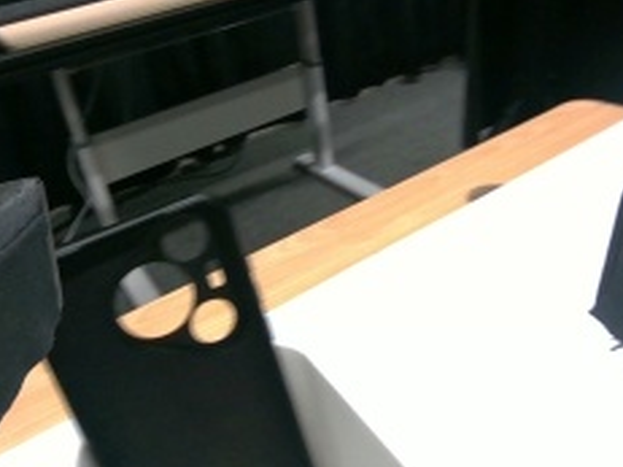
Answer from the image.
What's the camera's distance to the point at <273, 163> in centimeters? About 212.1 centimeters.
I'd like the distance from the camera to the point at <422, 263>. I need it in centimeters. About 43.7 centimeters.
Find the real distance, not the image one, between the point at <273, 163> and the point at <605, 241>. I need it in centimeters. About 174.3 centimeters.
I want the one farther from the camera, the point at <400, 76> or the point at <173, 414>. The point at <400, 76>.
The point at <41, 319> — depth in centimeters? About 8.6 centimeters.
